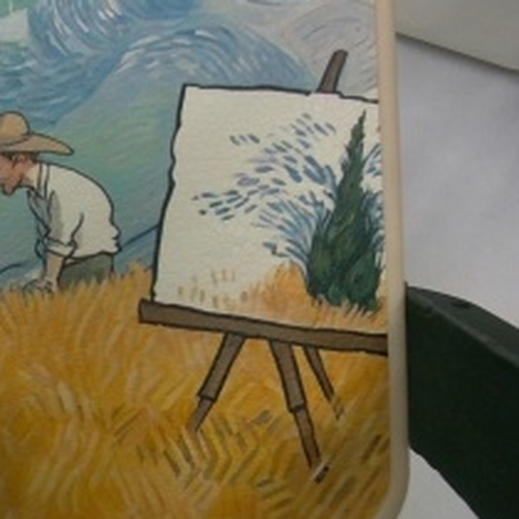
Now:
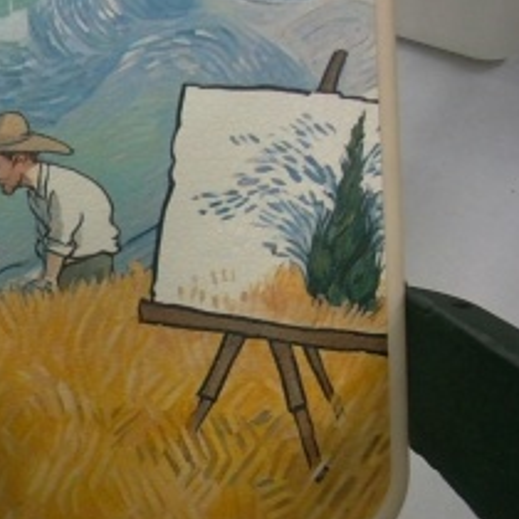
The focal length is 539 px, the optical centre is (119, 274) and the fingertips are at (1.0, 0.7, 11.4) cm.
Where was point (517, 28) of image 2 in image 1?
out of view
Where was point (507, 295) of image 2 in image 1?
out of view
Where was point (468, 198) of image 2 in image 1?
[500, 203]
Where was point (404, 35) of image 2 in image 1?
[441, 44]
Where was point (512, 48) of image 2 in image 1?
out of view
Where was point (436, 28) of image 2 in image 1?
[472, 39]
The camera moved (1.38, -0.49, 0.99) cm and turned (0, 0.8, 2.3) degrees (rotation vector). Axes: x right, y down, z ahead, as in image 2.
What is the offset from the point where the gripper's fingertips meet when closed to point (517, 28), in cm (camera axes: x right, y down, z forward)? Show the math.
Same point in image 1: out of view, so can't triangulate
Depth by eye: about 22.8 cm
Right of the camera: about 17.1 cm
Down from the camera: about -10.6 cm
From the fingertips = (right, down, depth) - fingertips = (17.1, -10.6, 22.8) - (1.0, 0.7, 11.4) = (16.1, -11.3, 11.4) cm
Between the fingers? no
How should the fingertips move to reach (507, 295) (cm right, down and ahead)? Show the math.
Same point in image 1: out of view, so can't triangulate
Depth by eye: about 18.5 cm
Right of the camera: about 13.5 cm
Down from the camera: about 0.7 cm
From the fingertips = (right, down, depth) - fingertips = (13.5, 0.7, 18.5) - (1.0, 0.7, 11.4) = (12.5, 0.0, 7.1) cm
Between the fingers? no
